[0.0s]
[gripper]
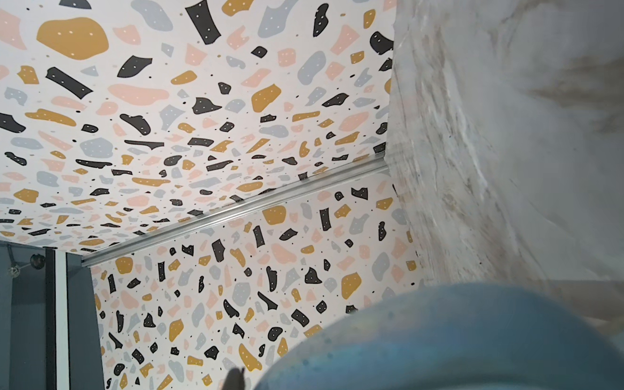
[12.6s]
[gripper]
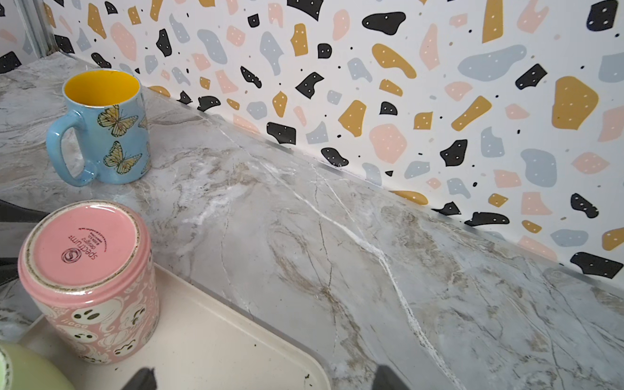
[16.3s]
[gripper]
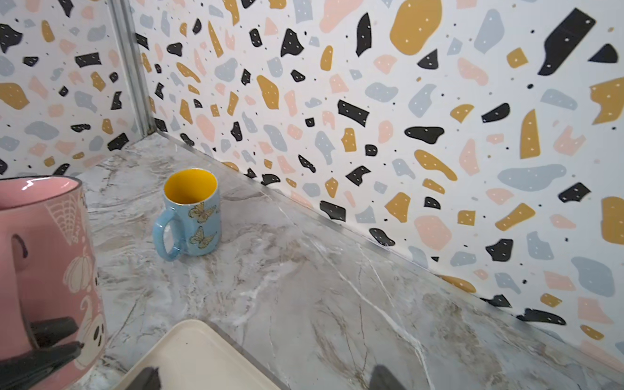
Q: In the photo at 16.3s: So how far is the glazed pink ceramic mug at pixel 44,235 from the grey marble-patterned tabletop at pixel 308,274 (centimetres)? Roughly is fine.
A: 41
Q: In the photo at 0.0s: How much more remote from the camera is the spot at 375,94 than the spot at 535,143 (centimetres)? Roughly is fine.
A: 38
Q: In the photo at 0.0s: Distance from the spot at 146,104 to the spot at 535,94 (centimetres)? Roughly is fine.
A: 43
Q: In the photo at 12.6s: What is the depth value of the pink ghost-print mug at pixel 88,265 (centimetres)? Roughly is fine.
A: 20
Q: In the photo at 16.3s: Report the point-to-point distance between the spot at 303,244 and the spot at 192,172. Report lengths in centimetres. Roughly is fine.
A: 23
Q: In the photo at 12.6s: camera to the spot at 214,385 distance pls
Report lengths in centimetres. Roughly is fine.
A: 27
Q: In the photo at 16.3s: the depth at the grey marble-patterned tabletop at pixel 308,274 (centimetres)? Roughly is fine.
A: 53
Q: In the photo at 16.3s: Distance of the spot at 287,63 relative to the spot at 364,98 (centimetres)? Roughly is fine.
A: 14
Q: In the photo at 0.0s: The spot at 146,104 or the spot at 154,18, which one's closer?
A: spot at 154,18
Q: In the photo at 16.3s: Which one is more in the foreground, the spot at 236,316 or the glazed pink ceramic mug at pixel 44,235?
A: glazed pink ceramic mug at pixel 44,235
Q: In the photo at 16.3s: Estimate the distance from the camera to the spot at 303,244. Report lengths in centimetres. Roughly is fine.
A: 57
